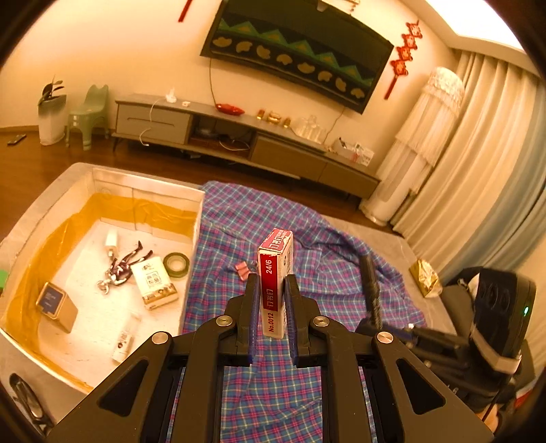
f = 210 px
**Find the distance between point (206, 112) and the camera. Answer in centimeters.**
127.0cm

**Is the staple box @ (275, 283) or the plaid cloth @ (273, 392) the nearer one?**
The staple box

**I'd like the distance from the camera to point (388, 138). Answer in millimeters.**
1792mm

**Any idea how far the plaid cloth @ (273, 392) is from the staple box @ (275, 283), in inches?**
9.1in

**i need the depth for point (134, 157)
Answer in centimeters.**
134.1cm

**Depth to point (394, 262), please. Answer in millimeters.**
615mm

